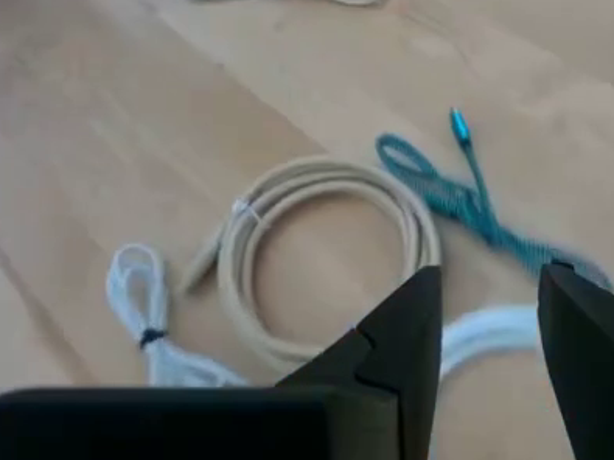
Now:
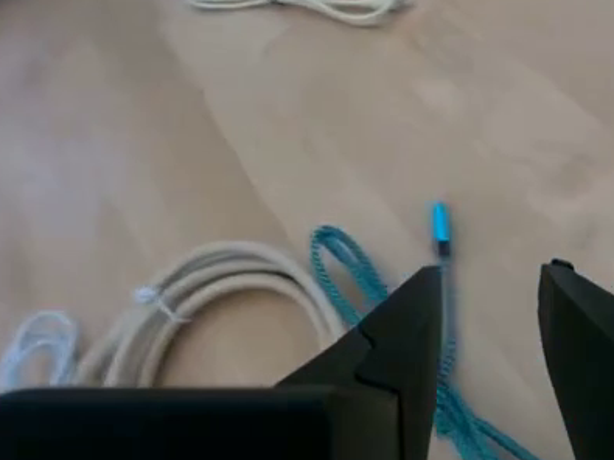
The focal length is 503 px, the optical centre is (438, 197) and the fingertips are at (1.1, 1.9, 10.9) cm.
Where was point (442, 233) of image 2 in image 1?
[464, 130]
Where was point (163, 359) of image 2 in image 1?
[255, 260]
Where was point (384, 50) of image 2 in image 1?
[381, 22]
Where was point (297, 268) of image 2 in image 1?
[369, 167]
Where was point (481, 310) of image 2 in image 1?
[500, 174]
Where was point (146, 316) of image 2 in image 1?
[240, 224]
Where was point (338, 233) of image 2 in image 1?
[394, 137]
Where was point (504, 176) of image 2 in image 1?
[496, 95]
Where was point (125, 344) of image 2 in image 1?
[228, 248]
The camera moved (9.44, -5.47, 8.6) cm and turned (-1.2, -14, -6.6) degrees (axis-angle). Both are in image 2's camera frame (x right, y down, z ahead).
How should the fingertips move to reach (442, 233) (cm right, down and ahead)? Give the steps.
Match in image 1: (464, 130)
Lens distortion: small
Corrected for the turn = (464, 130) rotated by (1.2, 14, 6.6) degrees = (600, 127)
Parallax in x = 600 - 442 = 158 px
Pixels from centre = 600 - 438 = 162 px
Depth = (focal length * move right - pixels from centre * move ahead) / parallax = (503 * 9.44 - 162 * 8.6) / 158 = (4748.32 - 1393.2) / 158 = 3355.12 / 158 = 21.2 cm
Right of the camera = (x - centre x) * depth / focal length = (442 - 438) * 21.2 / 503 = 0.2 cm
Down from the camera = (y - centre y) * depth / focal length = (233 - 197) * 21.2 / 503 = 1.5 cm
From the fingertips = (right, down, depth) - fingertips = (0.2, 1.5, 21.2) - (1.1, 1.9, 10.9) = (-0.9, -0.4, 10.3) cm
If I closed now, would that point be between the fingertips? no
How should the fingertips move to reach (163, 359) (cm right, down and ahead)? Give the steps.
Match in image 1: (255, 260)
Lens distortion: small
Corrected for the turn = (255, 260) rotated by (1.2, 14, 6.6) degrees = (380, 233)
Parallax in x = 380 - 163 = 217 px
Pixels from centre = 380 - 438 = -58 px
Depth = (focal length * move right - pixels from centre * move ahead) / parallax = (503 * 9.44 - (-58) * 8.6) / 217 = (4748.32 - (-498.8)) / 217 = 5247.12 / 217 = 24.2 cm
Right of the camera ≈ -13.4 cm
Down from the camera ≈ 7.9 cm
From the fingertips = (right, down, depth) - fingertips = (-13.4, 7.9, 24.2) - (1.1, 1.9, 10.9) = (-14.5, 6.0, 13.3) cm
If I closed now, would that point be between the fingertips? no
